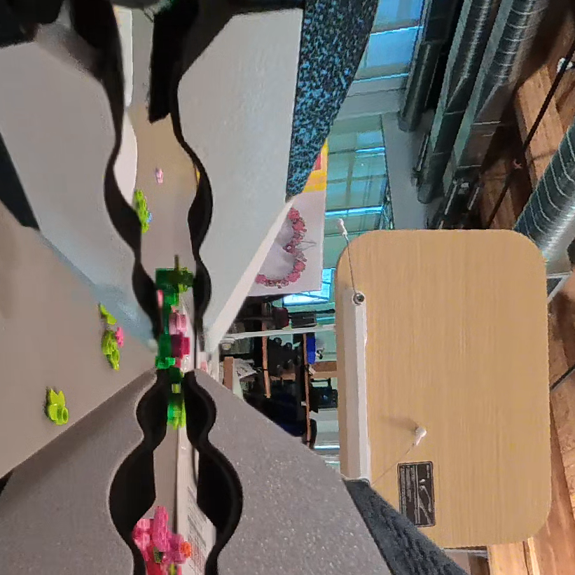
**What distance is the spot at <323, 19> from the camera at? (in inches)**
5.0 in.

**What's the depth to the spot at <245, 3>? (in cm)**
12.2 cm.

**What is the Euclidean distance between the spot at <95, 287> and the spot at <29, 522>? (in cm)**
8.6 cm.

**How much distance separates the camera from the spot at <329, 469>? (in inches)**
3.8 in.

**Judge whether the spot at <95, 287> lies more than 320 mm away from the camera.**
No.

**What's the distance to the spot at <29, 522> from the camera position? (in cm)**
7.5 cm.

